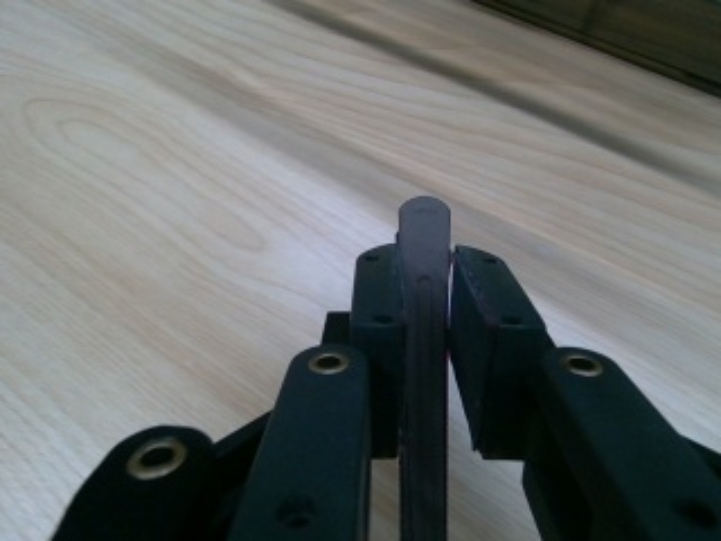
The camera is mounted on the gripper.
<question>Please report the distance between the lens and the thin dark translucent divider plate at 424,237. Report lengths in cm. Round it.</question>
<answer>Approximately 9 cm.</answer>
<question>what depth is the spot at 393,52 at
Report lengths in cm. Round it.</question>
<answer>Approximately 21 cm.</answer>
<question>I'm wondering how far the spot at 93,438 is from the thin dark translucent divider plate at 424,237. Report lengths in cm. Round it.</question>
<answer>That's roughly 10 cm.</answer>
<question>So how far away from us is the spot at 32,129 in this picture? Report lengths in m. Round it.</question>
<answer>The spot at 32,129 sits about 0.19 m away.</answer>
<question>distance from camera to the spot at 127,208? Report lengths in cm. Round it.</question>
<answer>Around 17 cm.</answer>
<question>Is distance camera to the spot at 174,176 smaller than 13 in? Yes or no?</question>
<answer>yes</answer>
